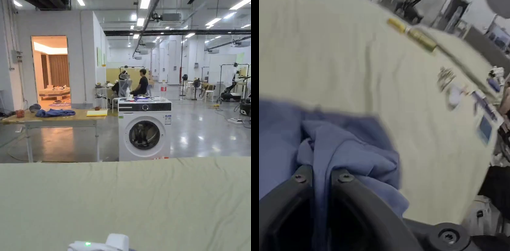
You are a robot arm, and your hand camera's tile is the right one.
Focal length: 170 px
Question: Measure the spot at pixel (312,53) to the spot at pixel (440,54), straight line. Answer in cm. Leave out the unit.
Answer: 77.7

Question: What depth does the camera see the spot at pixel (454,136) at? Answer in cm. Leave out the unit.
Answer: 47.2

Question: what is distance of the spot at pixel (440,54) to the camera
Answer in cm. Leave out the unit.
Answer: 90.9

Question: What depth does the camera see the spot at pixel (300,72) at? Answer in cm. Leave out the unit.
Answer: 29.5

